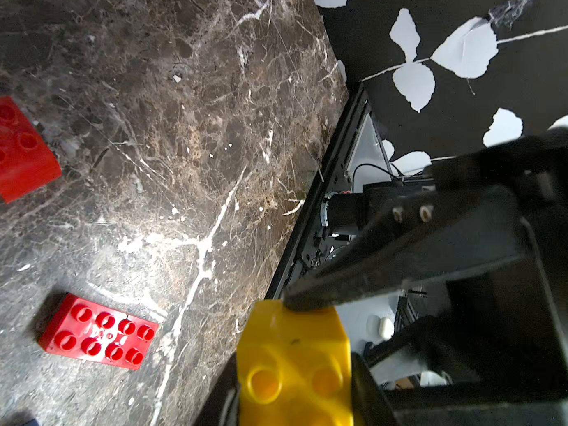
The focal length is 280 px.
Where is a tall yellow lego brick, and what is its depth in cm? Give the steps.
Pixel: (294, 350)
Edge pixels: (239, 383), (350, 379)
Span in the image = sqrt((350 - 239)**2 + (383 - 379)**2) = 111 px
Actual span ~ 2.9 cm
Distance = focal length * actual span / span in the image = 280 * 2.9 / 111 = 7.3 cm
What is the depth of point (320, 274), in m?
0.111
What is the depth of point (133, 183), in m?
0.225
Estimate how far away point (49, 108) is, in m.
0.184
